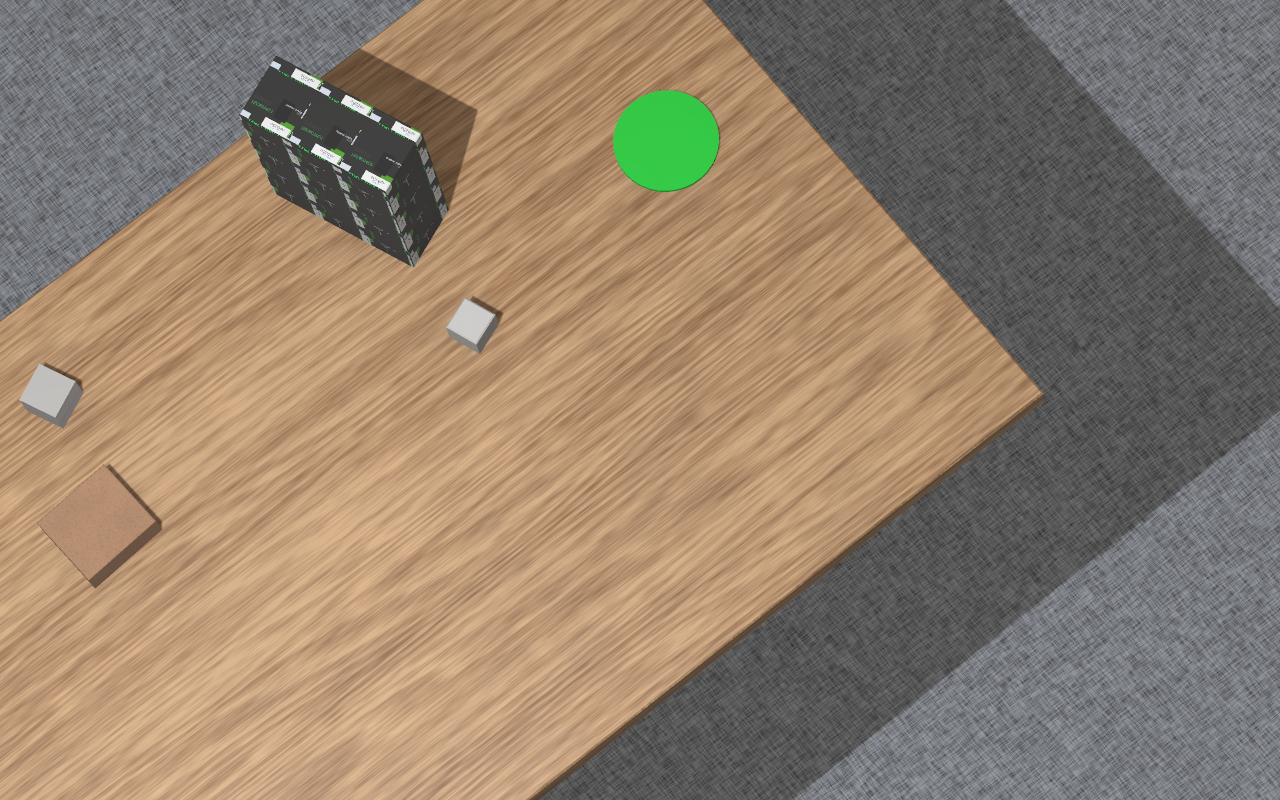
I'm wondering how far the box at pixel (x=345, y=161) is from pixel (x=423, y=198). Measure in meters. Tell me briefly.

Roughly 0.13 m in a straight line.

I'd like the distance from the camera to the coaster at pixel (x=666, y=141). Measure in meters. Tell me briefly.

Depth: 3.89 m.

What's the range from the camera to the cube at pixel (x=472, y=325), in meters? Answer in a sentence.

The depth is 3.83 m.

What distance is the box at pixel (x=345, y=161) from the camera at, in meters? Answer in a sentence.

The box at pixel (x=345, y=161) sits about 3.68 m away.

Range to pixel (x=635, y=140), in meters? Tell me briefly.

Depth: 3.89 m.

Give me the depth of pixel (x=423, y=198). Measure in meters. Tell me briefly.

Around 3.79 m.

